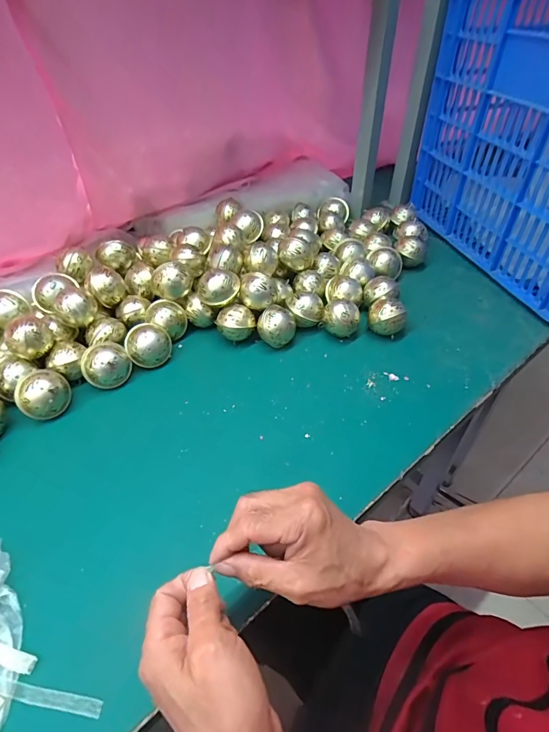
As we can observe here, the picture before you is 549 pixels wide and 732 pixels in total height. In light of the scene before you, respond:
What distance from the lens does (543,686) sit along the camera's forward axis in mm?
327

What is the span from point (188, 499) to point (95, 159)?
27.67 inches

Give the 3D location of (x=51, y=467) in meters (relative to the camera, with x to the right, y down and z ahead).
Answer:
(-0.265, 0.120, 0.487)

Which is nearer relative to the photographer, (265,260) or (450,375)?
(450,375)

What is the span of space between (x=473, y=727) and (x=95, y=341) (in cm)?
59.8

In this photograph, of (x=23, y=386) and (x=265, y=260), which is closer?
(x=23, y=386)

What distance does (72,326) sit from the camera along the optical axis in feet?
1.997

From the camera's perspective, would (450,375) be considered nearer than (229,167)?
Yes

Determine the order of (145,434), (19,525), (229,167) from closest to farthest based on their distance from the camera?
(19,525)
(145,434)
(229,167)

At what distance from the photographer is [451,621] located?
1.637ft

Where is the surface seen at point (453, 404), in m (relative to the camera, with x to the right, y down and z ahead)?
(0.238, 0.051, 0.545)

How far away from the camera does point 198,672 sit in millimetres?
245

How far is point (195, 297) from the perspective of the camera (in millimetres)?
643

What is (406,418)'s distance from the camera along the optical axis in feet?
1.731

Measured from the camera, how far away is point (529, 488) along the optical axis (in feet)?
4.660

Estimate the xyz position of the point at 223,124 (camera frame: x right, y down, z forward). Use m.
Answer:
(-0.194, -0.916, 1.547)

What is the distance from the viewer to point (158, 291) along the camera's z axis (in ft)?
2.113

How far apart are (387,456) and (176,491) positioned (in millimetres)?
248

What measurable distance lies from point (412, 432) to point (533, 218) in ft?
1.511

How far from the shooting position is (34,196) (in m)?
0.788

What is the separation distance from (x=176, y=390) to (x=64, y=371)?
16.0cm

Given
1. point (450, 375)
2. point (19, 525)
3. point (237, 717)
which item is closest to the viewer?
point (237, 717)

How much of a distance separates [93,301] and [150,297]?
3.98 inches
